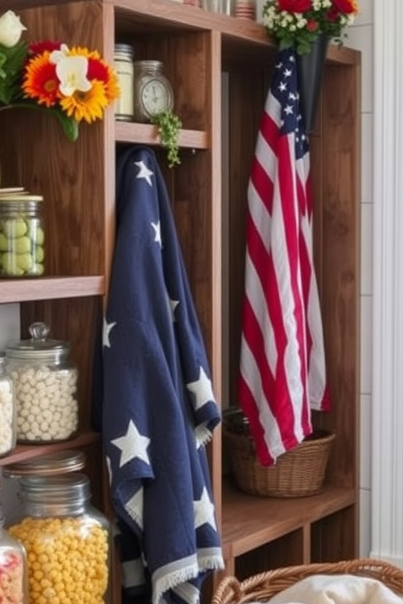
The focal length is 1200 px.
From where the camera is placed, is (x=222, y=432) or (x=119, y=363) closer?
(x=119, y=363)

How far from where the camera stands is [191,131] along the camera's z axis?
2865mm

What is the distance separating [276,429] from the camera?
3253 millimetres

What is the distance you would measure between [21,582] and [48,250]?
29.2 inches

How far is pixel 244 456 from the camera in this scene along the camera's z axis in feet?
11.4

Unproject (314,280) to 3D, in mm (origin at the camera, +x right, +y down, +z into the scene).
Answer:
(322, -62, 3446)

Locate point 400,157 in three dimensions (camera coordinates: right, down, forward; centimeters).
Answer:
(57, -42, 348)

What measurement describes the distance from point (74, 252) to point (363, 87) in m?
1.28

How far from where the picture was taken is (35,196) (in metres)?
2.51

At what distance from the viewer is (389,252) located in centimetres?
351

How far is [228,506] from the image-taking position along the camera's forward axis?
3.36 m

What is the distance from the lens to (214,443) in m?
2.96

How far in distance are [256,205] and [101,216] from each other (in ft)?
2.68

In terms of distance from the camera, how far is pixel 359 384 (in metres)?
3.59

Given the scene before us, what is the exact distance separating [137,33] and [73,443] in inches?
40.7

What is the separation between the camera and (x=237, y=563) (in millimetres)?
3585

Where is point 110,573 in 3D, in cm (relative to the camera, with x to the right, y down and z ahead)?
(-20, 61, 269)

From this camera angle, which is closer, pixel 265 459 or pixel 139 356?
pixel 139 356

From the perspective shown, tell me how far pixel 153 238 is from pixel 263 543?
1019mm

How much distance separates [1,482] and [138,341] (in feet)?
1.80

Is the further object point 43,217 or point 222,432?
point 222,432
